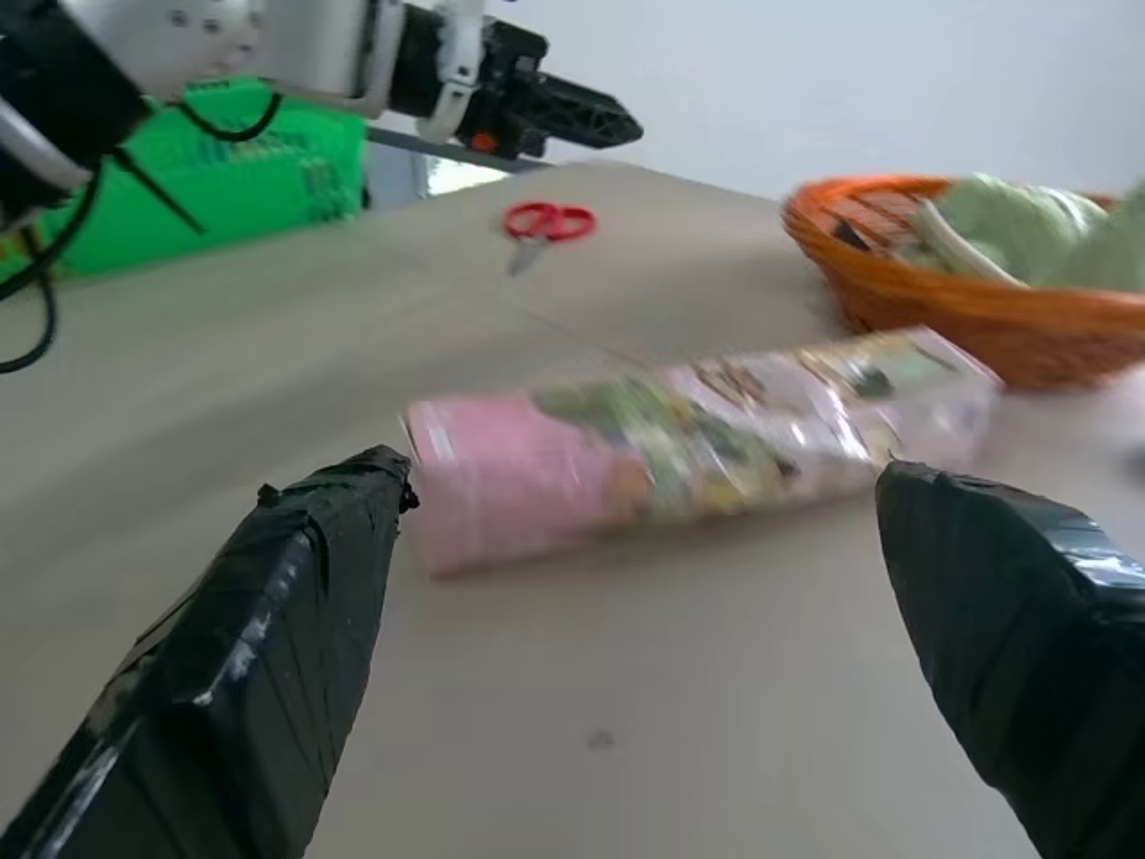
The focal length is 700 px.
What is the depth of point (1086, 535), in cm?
6.9
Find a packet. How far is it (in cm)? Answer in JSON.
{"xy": [698, 439], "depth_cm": 26.4}
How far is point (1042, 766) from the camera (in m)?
0.066
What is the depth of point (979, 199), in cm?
44.3
